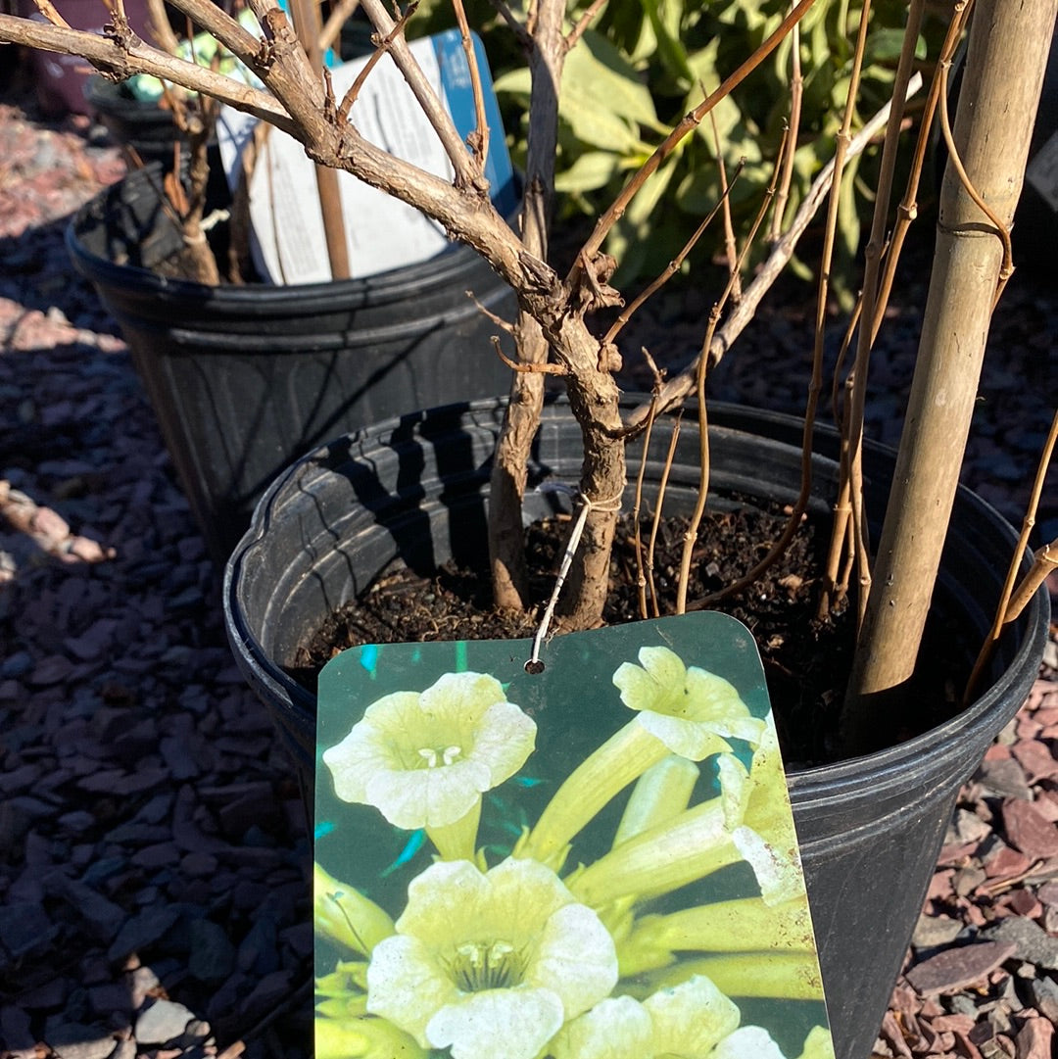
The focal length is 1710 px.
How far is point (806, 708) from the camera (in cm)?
65.8
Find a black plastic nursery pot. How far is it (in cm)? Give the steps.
Pixel: (276, 352)
Opposite edges: (120, 329), (508, 377)
Size in pixels = √((508 - 120)² + (377 - 329)²) = 391 px
Real size ≈ 20.4 cm
Distance = focal length × real size / size in pixels = 1710 × 20.4 / 391 = 89.2 cm
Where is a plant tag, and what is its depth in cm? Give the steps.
Pixel: (365, 204)
Opposite edges: (251, 244), (491, 87)
Size in pixels = √((491 - 251)² + (244 - 87)²) = 287 px
Real size ≈ 16.0 cm
Distance = focal length × real size / size in pixels = 1710 × 16.0 / 287 = 95.3 cm
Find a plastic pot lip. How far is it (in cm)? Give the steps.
Pixel: (795, 776)
Opposite edges: (236, 548), (1024, 688)
Size in pixels = √((1024 - 236)² + (688 - 548)²) = 800 px
Real size ≈ 26.7 cm
Distance = focal length × real size / size in pixels = 1710 × 26.7 / 800 = 57.1 cm
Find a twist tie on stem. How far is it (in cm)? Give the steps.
Pixel: (563, 571)
Opposite edges: (525, 670), (623, 491)
Size in pixels = √((623 - 525)² + (670 - 491)²) = 204 px
Real size ≈ 7.1 cm
Distance = focal length × real size / size in pixels = 1710 × 7.1 / 204 = 59.5 cm
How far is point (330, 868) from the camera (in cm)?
51.0
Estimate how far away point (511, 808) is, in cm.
51.8
